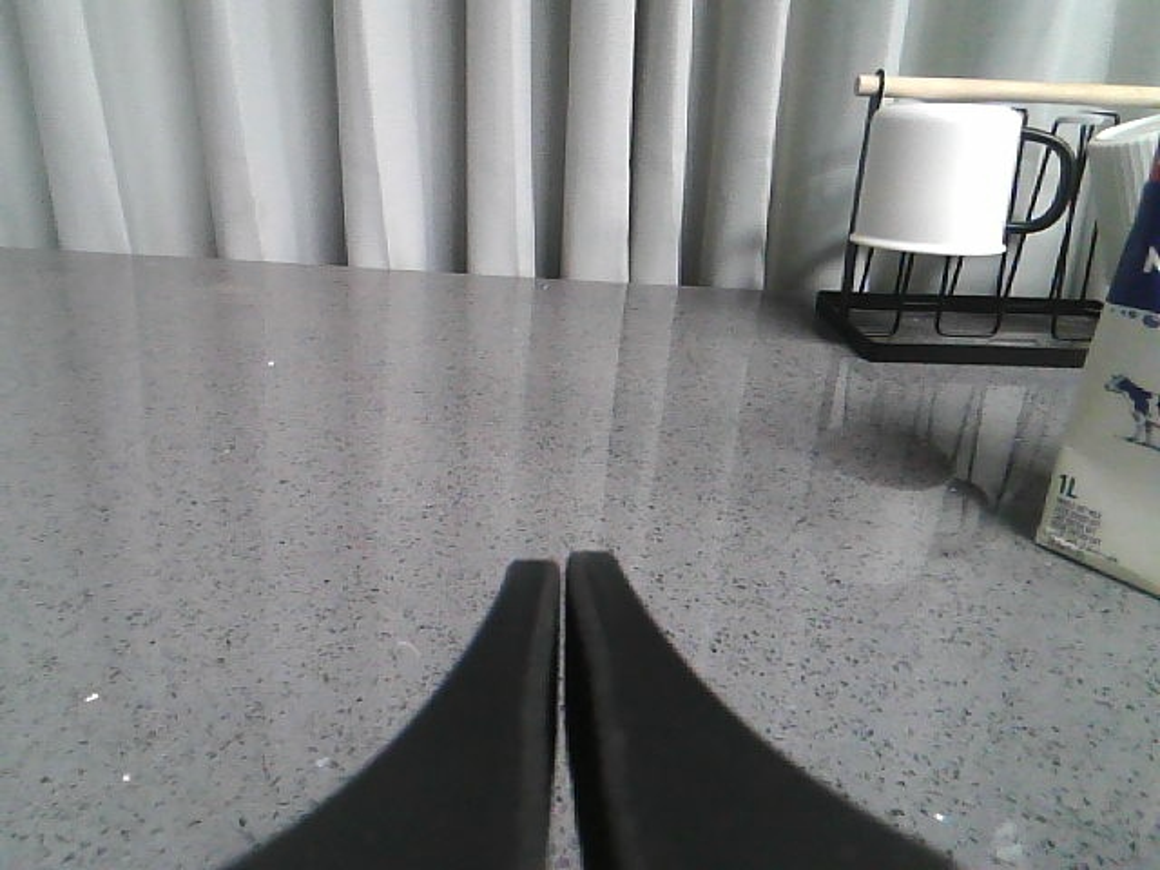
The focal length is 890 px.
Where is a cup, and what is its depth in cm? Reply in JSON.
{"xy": [939, 171], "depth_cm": 54.0}
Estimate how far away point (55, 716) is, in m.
0.266
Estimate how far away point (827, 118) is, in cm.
71.9
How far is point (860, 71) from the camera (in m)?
0.692
